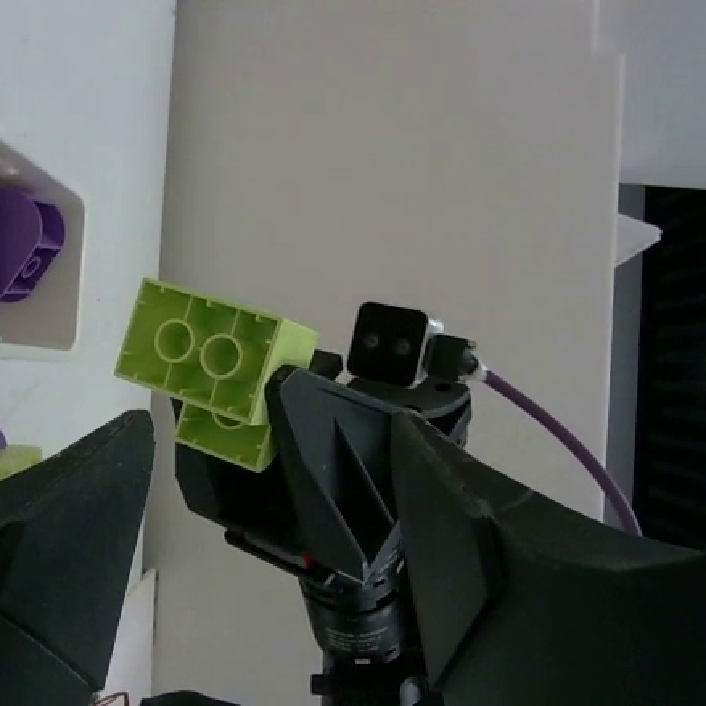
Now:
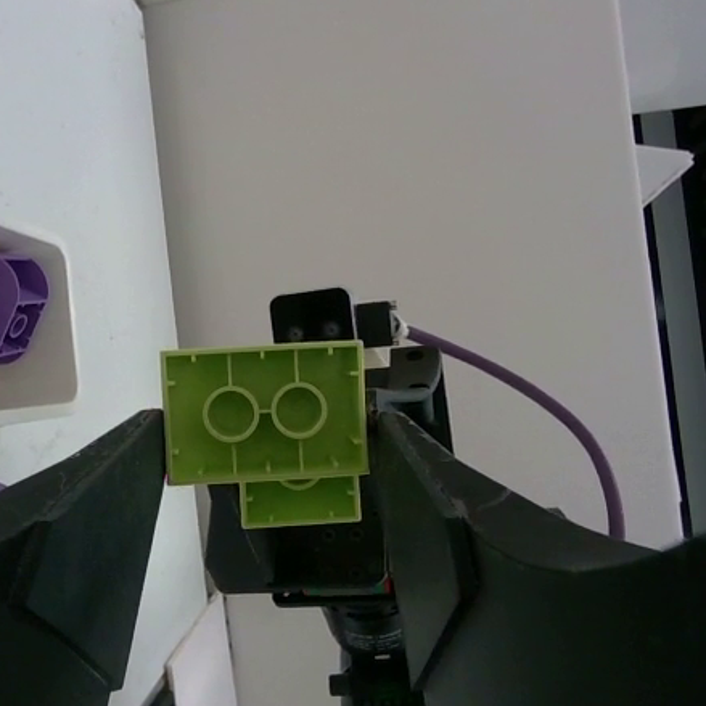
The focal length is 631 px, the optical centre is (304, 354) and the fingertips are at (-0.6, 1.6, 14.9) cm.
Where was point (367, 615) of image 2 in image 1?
[341, 607]
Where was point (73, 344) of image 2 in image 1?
[78, 296]
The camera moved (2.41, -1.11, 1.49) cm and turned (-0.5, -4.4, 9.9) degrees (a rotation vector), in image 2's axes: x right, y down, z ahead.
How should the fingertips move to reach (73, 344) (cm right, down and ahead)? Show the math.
Match in image 1: (78, 296)
Lens distortion: small
Without the rotation = (78, 296) rotated by (0.5, 4.4, -9.9) degrees = (124, 327)
Parallax in x = 124 - 73 = 51 px
Pixels from centre = 124 - 304 = -180 px
Depth = (focal length * move right - pixels from centre * move ahead) / parallax = (631 * 2.41 - (-180) * 1.49) / 51 = (1520.71 - (-268.2)) / 51 = 1788.91 / 51 = 35.1 cm
Right of the camera = (x - centre x) * depth / focal length = (73 - 304) * 35.1 / 631 = -12.8 cm
Down from the camera = (y - centre y) * depth / focal length = (344 - 354) * 35.1 / 631 = -0.6 cm
From the fingertips = (right, down, depth) - fingertips = (-12.8, -0.6, 35.1) - (-0.6, 1.6, 14.9) = (-12.2, -2.2, 20.2) cm
Is that point where the fingertips would close? no
